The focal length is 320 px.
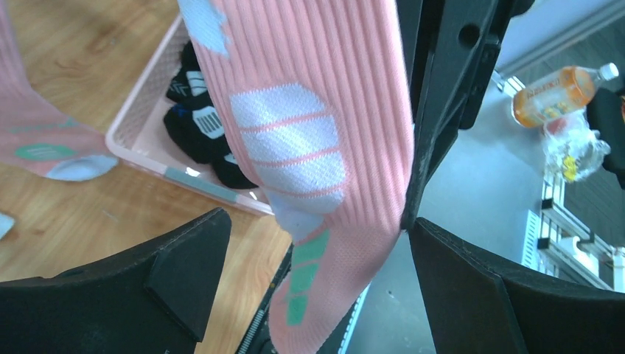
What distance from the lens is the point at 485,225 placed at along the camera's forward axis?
0.66 m

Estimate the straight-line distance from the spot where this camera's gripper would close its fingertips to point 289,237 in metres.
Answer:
0.32

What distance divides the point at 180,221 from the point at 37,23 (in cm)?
30.0

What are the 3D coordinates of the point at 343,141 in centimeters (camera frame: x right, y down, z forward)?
(0.9, -1.3, 11.2)

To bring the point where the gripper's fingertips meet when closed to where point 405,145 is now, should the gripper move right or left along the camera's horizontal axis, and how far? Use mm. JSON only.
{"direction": "right", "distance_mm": 31}

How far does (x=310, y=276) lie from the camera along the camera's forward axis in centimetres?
14.6

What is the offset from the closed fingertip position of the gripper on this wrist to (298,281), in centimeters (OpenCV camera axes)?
(-0.9, 3.0, 0.3)

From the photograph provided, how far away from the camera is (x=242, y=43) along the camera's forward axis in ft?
0.32

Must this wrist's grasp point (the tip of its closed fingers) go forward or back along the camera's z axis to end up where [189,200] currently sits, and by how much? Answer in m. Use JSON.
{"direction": "forward", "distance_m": 0.263}

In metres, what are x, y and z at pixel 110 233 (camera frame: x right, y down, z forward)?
(-0.240, 0.061, 0.365)

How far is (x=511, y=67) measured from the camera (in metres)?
0.82

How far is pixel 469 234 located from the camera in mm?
627

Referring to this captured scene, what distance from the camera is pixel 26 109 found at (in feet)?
1.18

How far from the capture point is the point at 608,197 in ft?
3.09

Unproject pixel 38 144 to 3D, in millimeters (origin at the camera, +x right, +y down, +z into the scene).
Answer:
(-313, -40, 352)

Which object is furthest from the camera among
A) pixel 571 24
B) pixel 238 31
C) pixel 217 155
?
pixel 571 24

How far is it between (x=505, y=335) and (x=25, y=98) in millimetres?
495

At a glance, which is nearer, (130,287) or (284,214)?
(130,287)

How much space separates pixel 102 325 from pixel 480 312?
8.9 cm

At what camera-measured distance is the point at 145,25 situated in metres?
0.45

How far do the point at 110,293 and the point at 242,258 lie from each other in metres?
0.37

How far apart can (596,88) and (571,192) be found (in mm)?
284

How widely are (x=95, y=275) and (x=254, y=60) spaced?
0.239 ft

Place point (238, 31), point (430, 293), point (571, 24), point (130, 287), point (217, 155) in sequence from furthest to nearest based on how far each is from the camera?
point (571, 24) → point (217, 155) → point (430, 293) → point (238, 31) → point (130, 287)

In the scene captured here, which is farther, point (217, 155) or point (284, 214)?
point (217, 155)

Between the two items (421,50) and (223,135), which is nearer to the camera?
(421,50)

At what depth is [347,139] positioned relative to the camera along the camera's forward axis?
0.11 metres
